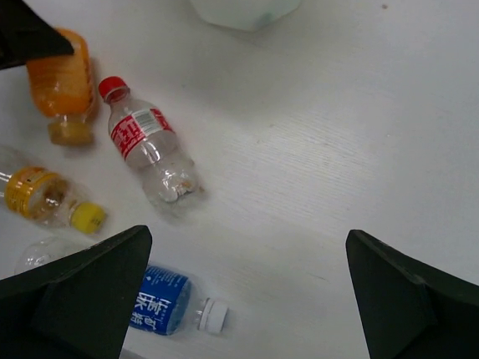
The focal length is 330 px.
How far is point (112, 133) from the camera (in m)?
0.336
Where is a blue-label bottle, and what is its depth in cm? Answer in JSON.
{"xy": [161, 300], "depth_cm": 30.5}
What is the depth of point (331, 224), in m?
0.363
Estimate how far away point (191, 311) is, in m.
0.364
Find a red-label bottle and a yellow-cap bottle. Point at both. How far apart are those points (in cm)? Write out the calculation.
Red-label bottle: at (149, 146), depth ≈ 33.0 cm
Yellow-cap bottle: at (44, 196), depth ≈ 34.5 cm
Gap in the image plane ≈ 12.8 cm
Depth gap = 34.5 - 33.0 = 1.5 cm
Total distance = √(gap in the image plane² + depth gap²) = √(12.8² + 1.5²) = 12.9 cm
